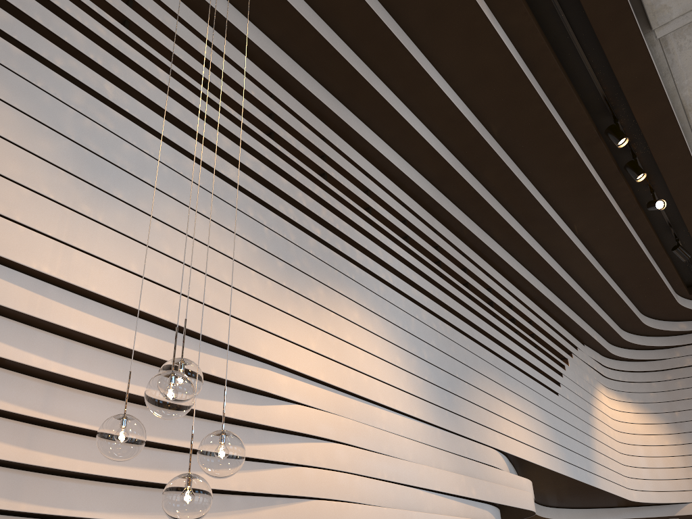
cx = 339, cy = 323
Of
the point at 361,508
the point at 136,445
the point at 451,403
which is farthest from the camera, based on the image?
the point at 451,403

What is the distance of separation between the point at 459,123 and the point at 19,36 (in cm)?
383

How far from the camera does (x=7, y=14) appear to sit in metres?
2.72

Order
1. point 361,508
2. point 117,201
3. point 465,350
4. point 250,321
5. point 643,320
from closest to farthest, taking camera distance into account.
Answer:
point 117,201 < point 250,321 < point 361,508 < point 465,350 < point 643,320

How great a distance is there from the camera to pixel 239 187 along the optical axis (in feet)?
12.2

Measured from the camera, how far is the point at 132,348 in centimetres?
280

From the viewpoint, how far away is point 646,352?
33.4 feet

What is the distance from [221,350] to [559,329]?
257 inches

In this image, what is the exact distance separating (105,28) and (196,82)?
2.07ft

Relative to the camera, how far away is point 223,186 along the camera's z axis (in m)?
3.57

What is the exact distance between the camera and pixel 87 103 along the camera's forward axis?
2935 mm

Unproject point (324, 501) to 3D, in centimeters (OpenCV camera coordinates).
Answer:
(-9, 105, 353)

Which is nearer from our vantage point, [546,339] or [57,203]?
[57,203]

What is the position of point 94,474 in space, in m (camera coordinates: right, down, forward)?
(-1.13, 0.69, 2.75)

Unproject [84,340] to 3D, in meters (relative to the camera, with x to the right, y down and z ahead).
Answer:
(-1.16, 0.08, 2.71)

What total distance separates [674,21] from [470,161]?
2017 mm

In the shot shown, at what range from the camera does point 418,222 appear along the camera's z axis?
19.0 ft

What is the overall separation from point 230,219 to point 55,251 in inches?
45.9

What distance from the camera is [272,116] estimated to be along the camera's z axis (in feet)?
14.3

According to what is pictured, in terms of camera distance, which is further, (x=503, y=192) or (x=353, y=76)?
(x=503, y=192)

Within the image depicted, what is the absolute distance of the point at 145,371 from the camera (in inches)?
115

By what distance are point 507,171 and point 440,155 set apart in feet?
3.05

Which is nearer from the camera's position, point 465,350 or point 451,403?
point 451,403
